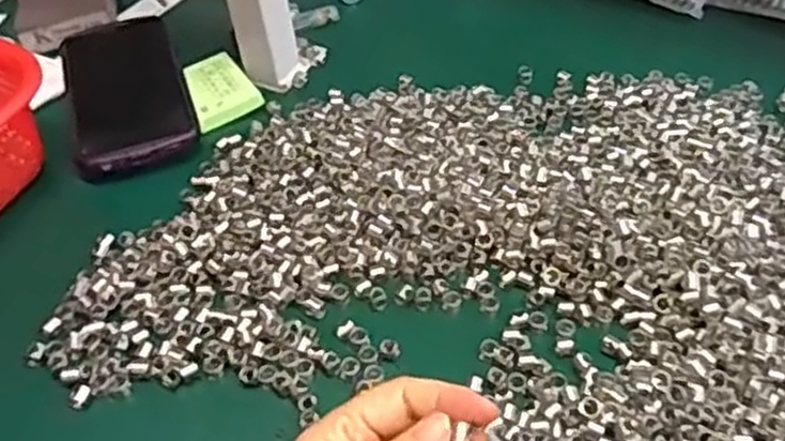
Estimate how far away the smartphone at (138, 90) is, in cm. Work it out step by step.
Edge pixels: (104, 25), (143, 169)
True span parallel to the image plane: about 10.7 cm
Span in pixels = sqrt((143 - 104)^2 + (169 - 25)^2) = 149 px
Focal length: about 830 px
Depth = focal length * true span / span in pixels = 830 * 10.7 / 149 = 59.6 cm
